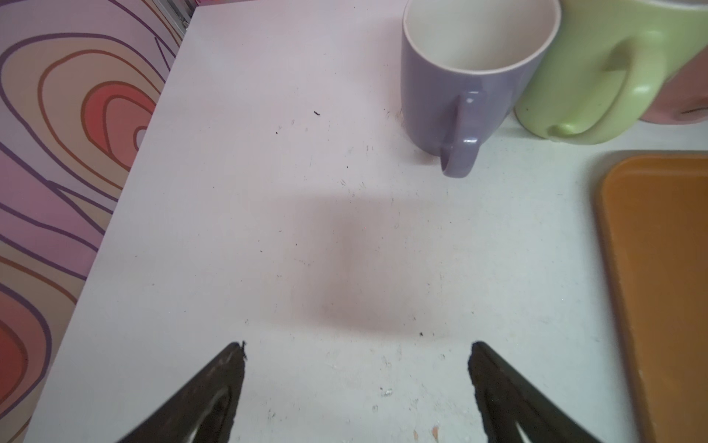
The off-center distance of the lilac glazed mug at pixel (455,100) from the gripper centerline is 2.4 in right.
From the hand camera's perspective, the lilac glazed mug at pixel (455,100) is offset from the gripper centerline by 3.2 in up.
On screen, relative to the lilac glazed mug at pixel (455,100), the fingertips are lower.
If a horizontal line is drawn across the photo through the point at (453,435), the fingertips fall above it.
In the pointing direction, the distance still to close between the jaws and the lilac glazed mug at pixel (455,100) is 3.9 in.
